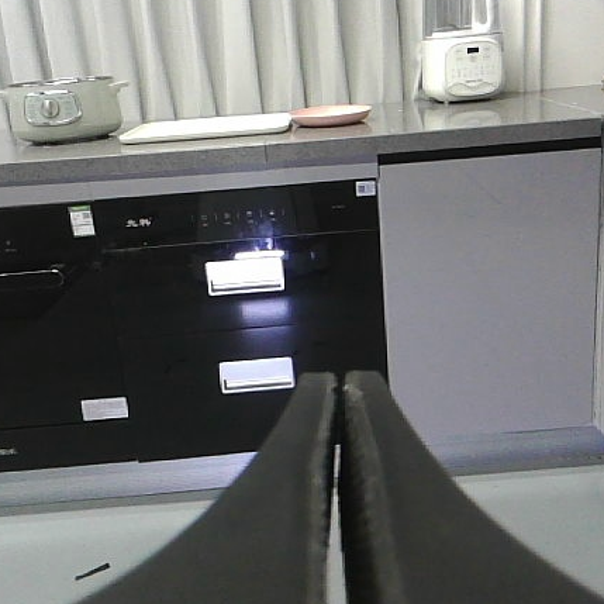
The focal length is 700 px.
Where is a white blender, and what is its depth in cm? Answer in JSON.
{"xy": [462, 68], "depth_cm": 177.9}
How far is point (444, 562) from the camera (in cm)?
6.6
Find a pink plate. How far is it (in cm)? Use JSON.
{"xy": [321, 116], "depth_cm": 155.9}
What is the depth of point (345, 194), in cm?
145.0
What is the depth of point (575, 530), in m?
1.46
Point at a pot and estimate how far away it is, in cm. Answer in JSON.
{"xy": [68, 109], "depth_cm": 156.3}
